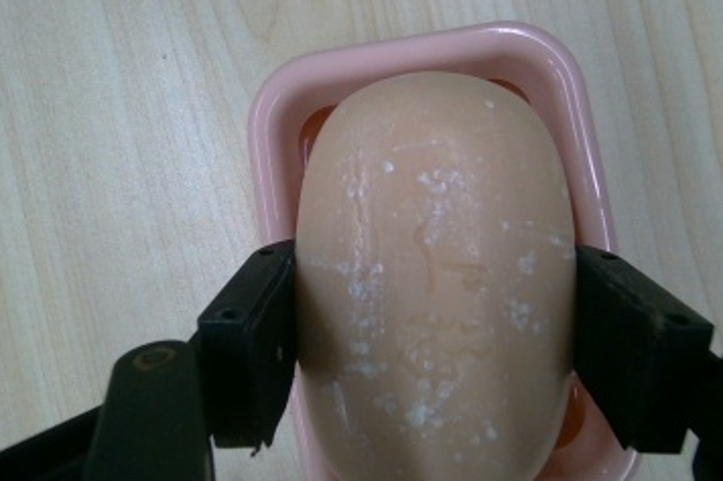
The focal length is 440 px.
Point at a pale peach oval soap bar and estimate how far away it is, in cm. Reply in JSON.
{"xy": [433, 287], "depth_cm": 6.9}
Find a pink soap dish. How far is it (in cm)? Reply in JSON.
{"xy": [508, 53], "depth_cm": 10.9}
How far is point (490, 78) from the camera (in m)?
0.112
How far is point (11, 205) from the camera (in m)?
0.141
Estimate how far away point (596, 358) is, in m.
0.077
